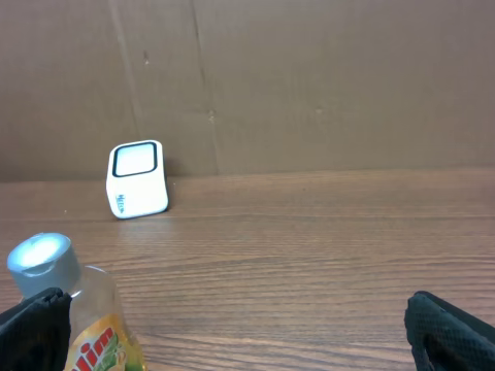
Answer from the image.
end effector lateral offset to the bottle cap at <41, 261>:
11.2 cm to the left.
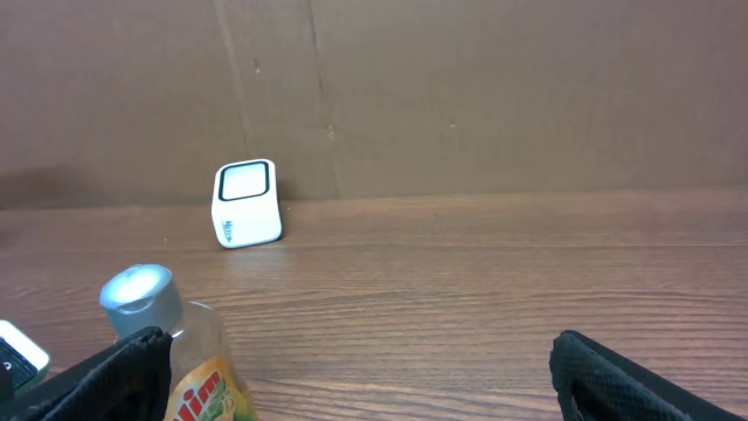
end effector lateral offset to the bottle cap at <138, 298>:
11.2 cm to the left.
